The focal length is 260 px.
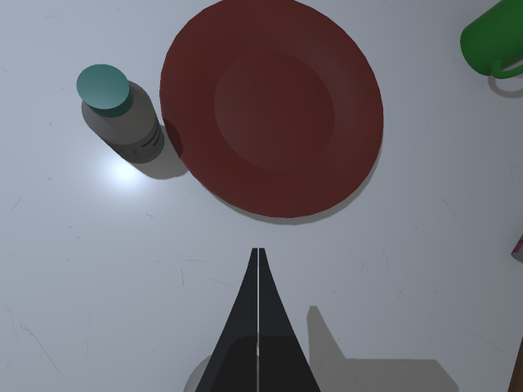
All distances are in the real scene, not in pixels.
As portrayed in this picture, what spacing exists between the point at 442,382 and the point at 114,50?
52.9 cm

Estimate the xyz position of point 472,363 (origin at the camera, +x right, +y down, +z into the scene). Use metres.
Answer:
(0.264, 0.210, 0.328)

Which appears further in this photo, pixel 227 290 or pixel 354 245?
pixel 354 245

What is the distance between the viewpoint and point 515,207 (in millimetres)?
377

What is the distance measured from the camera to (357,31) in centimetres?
34.8

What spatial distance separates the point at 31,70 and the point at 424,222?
46.4 cm

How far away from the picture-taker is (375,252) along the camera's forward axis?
31.4 cm

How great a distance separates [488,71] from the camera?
1.264 feet

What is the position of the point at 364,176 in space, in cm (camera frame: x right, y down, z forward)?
(11.7, -2.2, 29.6)

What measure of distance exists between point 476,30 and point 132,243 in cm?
52.3

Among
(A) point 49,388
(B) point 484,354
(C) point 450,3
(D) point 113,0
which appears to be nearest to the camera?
(A) point 49,388

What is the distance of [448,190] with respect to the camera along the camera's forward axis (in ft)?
1.16

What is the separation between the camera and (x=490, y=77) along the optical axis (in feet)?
1.30

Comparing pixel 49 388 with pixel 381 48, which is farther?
pixel 381 48

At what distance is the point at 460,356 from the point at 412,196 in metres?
0.21

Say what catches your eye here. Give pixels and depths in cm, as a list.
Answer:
- mug (495,40): 34.9 cm
- plate (272,106): 30.1 cm
- bottle (120,113): 17.5 cm

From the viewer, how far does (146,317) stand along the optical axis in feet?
0.81

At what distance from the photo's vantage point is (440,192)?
1.143 ft
